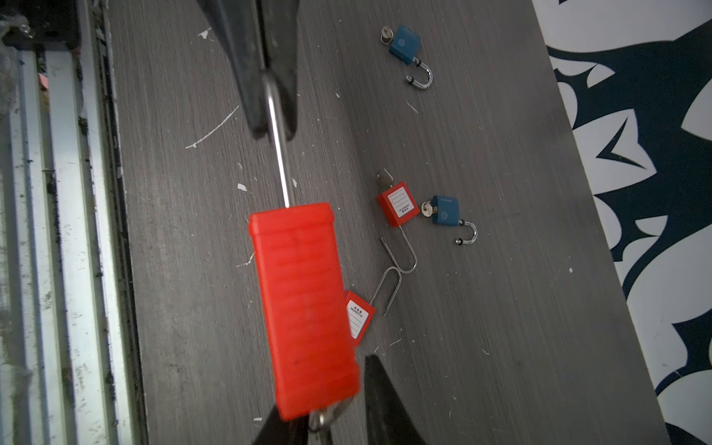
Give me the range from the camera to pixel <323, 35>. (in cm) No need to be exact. 36
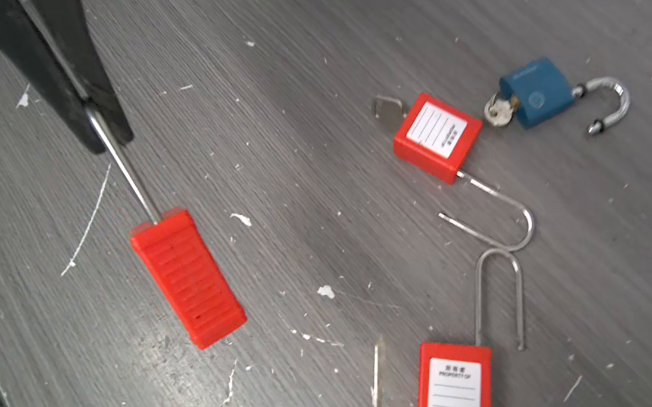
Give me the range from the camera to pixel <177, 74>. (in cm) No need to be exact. 34
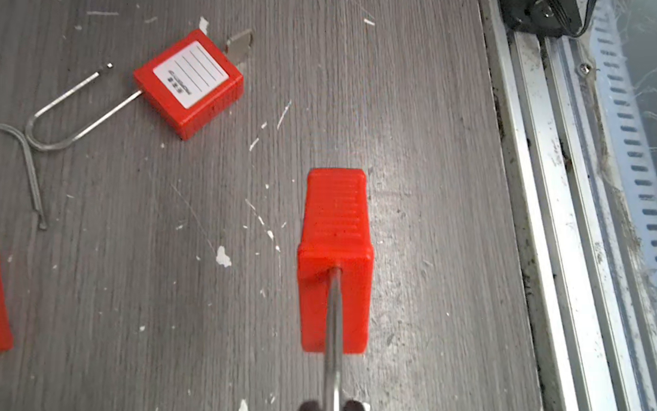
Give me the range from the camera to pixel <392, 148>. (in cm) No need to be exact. 26
